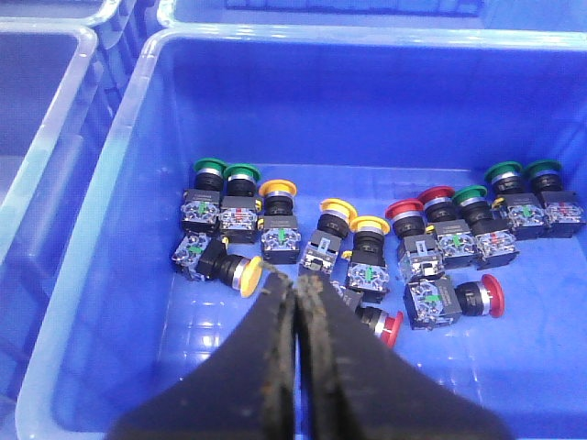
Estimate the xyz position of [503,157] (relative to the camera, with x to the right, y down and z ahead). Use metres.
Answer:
(0.226, -0.047, 0.491)

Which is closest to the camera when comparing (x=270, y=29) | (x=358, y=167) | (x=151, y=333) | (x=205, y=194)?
(x=151, y=333)

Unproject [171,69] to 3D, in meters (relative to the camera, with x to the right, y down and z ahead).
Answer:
(-0.105, -0.112, 0.387)

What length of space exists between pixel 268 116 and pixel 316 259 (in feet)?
0.485

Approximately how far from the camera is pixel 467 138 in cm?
46.8

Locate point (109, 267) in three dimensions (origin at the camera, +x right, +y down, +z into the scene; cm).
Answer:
(-11.1, 4.0, 27.5)

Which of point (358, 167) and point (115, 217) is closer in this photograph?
point (115, 217)

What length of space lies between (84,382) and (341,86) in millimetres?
305

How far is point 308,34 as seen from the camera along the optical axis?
383mm

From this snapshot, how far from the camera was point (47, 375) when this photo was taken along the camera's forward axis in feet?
0.700

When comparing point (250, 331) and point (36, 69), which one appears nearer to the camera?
point (250, 331)

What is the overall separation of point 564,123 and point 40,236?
46.8 cm

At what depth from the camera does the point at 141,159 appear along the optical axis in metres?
0.329

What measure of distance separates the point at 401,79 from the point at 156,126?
8.52 inches

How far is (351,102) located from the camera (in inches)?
16.81

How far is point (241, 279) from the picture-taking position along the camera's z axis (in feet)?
1.274

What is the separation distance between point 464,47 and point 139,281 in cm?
32.1

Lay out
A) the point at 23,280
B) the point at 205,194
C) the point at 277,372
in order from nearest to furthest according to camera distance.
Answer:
the point at 277,372, the point at 23,280, the point at 205,194

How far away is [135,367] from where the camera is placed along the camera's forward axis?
32.1 centimetres

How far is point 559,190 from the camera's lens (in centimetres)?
46.1

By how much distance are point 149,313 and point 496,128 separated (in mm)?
368

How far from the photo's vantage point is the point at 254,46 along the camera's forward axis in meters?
0.382

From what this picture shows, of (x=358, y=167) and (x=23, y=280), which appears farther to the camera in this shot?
(x=358, y=167)
